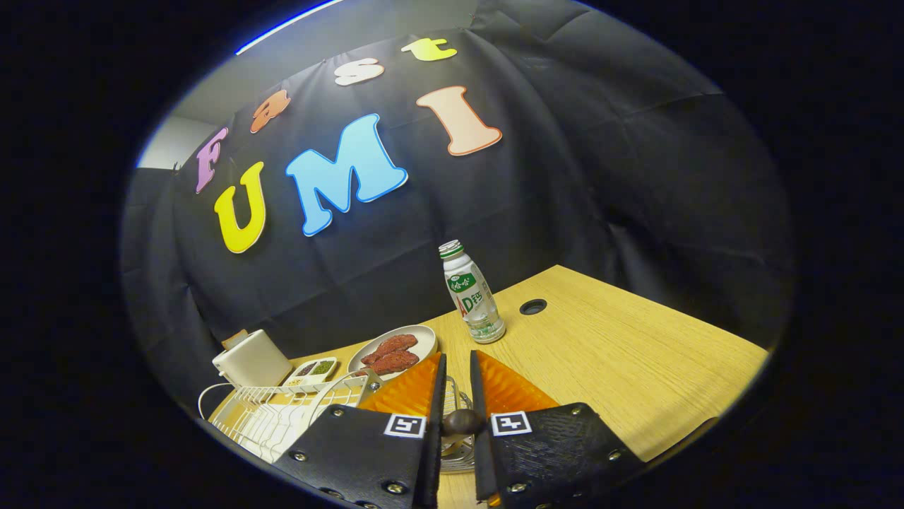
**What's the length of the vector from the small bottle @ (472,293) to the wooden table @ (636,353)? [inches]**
roughly 10 inches

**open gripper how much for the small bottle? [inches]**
That'd be about 2 inches.

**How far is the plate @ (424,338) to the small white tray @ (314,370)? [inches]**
About 12 inches.

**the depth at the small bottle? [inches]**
13 inches or so.

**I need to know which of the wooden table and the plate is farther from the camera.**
The plate sits farther back.

